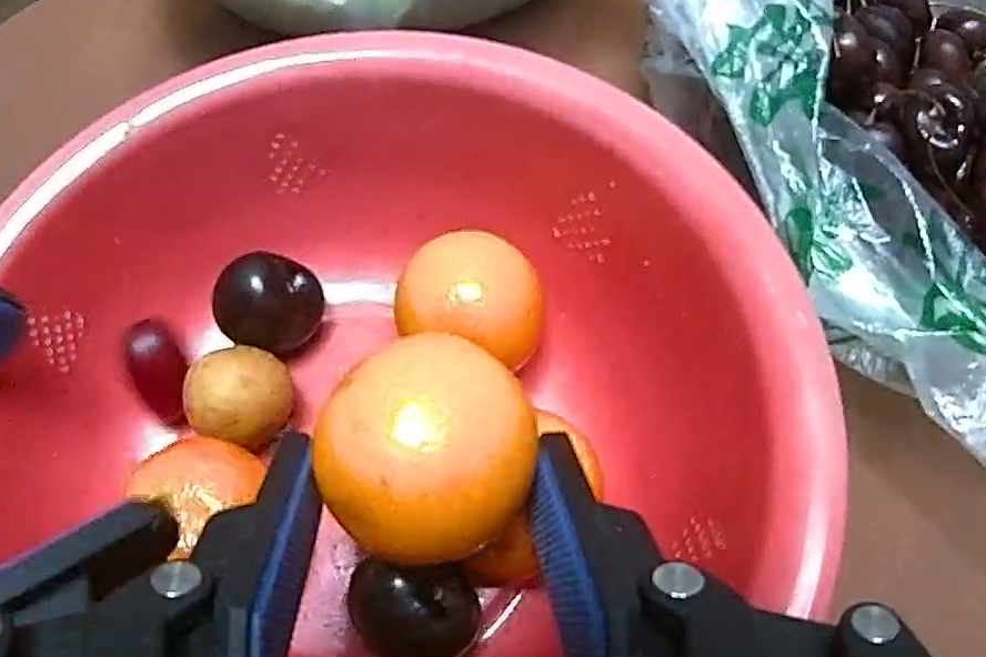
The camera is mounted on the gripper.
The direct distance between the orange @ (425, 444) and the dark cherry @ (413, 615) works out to two inches.
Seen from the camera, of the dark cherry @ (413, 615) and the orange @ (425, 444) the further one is the dark cherry.
